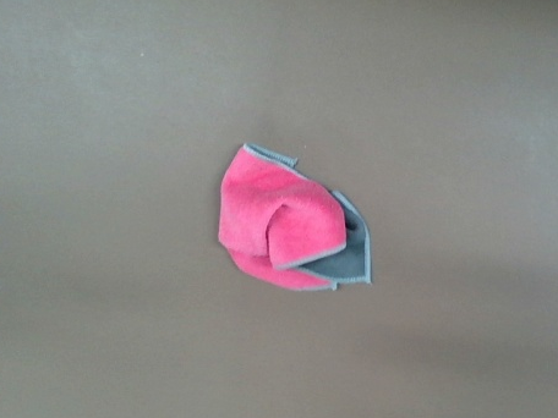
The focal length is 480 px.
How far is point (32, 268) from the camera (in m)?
0.532
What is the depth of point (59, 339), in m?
0.553
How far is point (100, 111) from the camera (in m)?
0.494
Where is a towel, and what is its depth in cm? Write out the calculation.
Position in the image: (293, 232)
Edges: (221, 200), (369, 249)
Apparent size = √((369 − 221)² + (249 − 200)²) = 156 px
Actual size ≈ 16.9 cm
Distance = focal length × actual size ÷ apparent size = 480 × 16.9 ÷ 156 = 52.0 cm
